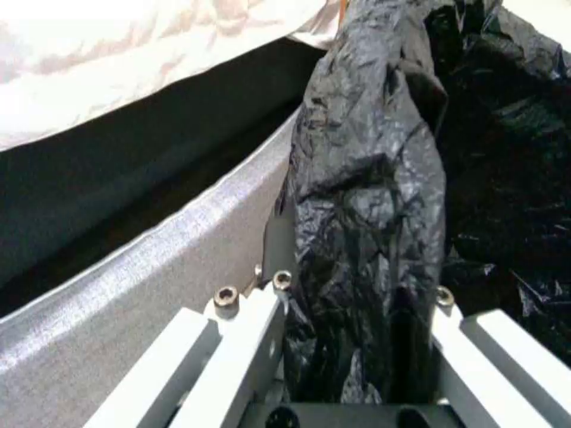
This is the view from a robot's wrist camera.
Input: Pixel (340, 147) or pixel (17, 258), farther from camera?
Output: pixel (17, 258)
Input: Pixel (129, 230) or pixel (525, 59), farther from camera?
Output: pixel (129, 230)
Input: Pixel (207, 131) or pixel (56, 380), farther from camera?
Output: pixel (207, 131)
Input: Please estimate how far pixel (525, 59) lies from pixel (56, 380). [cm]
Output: 43.9
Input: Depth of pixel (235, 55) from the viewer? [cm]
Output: 36.4
